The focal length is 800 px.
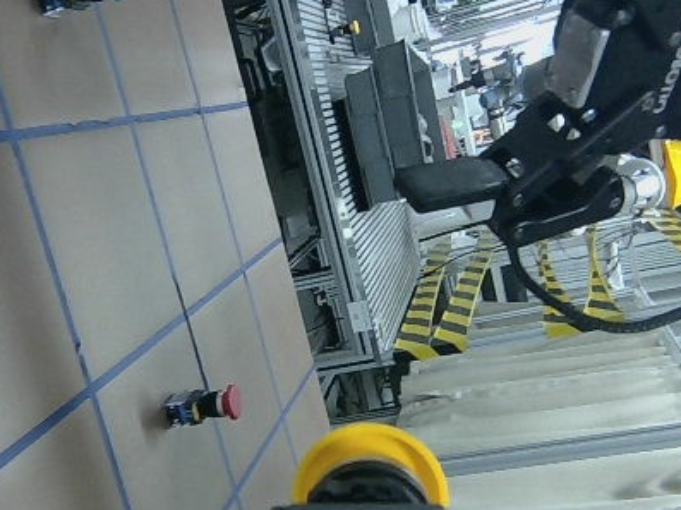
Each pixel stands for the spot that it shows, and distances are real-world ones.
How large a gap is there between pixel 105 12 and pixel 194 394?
44.9 centimetres

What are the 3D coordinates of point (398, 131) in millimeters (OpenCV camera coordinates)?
(156, -332, 2177)

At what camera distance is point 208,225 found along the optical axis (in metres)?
1.10

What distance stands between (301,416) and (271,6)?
3.380 feet

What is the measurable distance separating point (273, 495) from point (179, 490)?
304 millimetres

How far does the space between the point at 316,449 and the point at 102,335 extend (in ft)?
2.02

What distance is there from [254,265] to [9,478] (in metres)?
0.69

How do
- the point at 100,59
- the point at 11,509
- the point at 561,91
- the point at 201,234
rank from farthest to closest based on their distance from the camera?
the point at 201,234 → the point at 100,59 → the point at 11,509 → the point at 561,91

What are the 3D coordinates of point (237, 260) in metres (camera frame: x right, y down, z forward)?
(-0.154, 0.008, 1.183)

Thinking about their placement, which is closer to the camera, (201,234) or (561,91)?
(561,91)

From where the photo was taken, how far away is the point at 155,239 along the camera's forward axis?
923 millimetres

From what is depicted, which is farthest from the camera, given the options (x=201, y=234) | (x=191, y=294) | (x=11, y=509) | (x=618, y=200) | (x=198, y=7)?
(x=198, y=7)

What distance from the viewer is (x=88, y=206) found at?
79.3 centimetres

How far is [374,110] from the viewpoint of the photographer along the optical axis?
7.137ft

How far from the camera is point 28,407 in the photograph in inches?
24.88

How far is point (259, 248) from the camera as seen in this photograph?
1.29m

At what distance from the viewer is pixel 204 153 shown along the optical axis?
3.727 feet

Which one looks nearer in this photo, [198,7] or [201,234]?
[201,234]

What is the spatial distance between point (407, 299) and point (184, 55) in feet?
5.49

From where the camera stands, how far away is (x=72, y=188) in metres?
0.77

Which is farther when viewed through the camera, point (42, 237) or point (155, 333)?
point (155, 333)

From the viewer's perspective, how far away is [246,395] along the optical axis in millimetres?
1105

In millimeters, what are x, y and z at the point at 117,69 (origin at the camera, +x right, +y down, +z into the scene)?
(-257, -213, 917)
